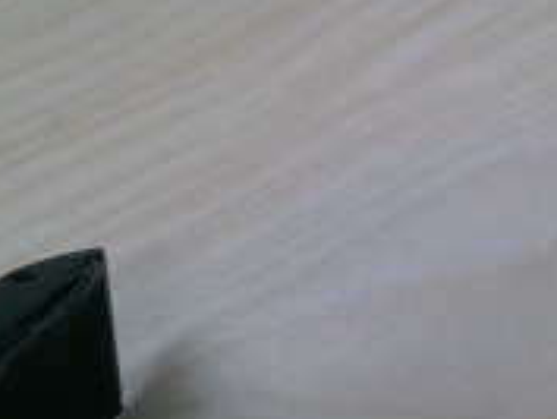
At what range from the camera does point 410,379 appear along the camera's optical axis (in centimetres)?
10.2

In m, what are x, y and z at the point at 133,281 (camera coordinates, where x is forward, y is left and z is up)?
(0.118, 0.024, -0.012)

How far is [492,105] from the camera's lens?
4.87 inches

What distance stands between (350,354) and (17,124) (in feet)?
0.256

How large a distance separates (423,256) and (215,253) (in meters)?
0.035

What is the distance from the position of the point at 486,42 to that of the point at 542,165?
0.029 meters

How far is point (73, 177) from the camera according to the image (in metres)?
0.130

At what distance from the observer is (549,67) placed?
126 mm

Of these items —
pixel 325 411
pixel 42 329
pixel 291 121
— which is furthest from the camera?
pixel 291 121

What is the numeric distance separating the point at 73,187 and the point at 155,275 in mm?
24

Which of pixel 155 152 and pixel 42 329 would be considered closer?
pixel 42 329

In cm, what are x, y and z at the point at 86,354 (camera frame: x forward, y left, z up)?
(8.4, 2.2, -1.7)

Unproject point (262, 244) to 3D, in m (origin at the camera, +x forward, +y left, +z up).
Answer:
(0.118, 0.002, -0.006)

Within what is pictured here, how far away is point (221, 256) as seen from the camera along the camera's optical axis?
118 millimetres

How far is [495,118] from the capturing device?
0.122 m

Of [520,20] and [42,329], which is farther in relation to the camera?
[520,20]

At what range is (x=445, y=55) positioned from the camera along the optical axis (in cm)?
13.1

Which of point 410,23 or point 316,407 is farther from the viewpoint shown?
point 410,23

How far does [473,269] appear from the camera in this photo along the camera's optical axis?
10.9 cm

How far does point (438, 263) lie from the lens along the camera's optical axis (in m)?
0.111

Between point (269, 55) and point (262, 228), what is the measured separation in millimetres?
38

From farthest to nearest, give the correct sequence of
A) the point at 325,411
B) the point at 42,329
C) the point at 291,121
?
the point at 291,121, the point at 325,411, the point at 42,329

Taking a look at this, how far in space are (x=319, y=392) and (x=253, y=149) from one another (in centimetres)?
4.6
